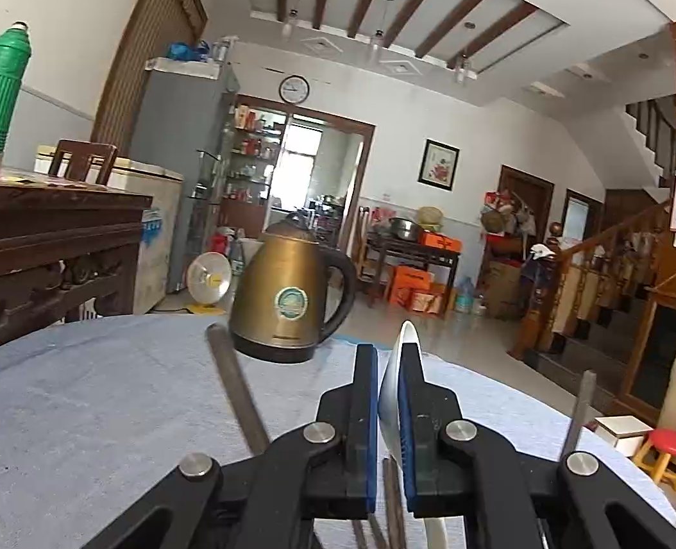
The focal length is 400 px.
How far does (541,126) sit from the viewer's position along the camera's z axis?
15.814 ft

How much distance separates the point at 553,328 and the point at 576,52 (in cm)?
245.2

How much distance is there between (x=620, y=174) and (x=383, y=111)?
364.6cm

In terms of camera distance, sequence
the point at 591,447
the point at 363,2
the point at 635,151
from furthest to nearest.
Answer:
the point at 635,151 > the point at 363,2 > the point at 591,447

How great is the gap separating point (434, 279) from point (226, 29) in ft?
12.632

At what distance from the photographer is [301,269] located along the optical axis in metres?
0.644

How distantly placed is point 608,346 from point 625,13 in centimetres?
253.9

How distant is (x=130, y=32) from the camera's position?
205.3cm

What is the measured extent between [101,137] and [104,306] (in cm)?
208.8

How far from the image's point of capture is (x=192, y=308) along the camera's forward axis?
2611 millimetres

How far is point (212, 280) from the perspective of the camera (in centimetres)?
257.8

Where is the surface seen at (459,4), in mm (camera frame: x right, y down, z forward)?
(965, -2261, 2613)

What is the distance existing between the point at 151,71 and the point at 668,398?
4.014 metres

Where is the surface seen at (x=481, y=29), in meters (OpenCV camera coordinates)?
(1.273, -2.248, 2.923)

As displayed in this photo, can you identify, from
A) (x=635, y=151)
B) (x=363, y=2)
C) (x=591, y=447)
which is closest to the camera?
(x=591, y=447)

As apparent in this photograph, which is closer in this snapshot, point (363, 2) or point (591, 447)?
point (591, 447)

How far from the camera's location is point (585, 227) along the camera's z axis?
5.165 metres

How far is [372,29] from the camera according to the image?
11.387ft

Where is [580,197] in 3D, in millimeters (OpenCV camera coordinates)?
(3638, -1133, 5063)

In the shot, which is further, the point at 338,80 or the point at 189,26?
the point at 338,80

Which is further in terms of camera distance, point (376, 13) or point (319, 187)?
point (319, 187)

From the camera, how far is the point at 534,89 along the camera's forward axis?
13.366ft

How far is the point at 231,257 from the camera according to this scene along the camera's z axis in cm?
429.7
